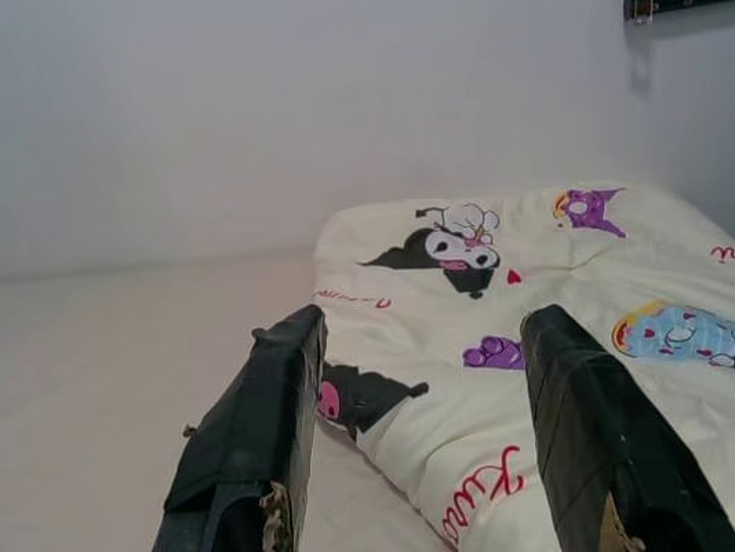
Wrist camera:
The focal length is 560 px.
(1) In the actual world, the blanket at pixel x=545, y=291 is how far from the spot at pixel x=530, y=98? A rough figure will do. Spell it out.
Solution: fourteen inches
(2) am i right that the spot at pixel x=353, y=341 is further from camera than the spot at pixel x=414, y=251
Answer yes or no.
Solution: no
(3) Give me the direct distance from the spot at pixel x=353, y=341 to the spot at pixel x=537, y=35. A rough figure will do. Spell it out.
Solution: twenty-two inches
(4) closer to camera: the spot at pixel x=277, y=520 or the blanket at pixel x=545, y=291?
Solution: the spot at pixel x=277, y=520
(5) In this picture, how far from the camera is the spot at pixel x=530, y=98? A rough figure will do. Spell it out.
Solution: thirty-six inches
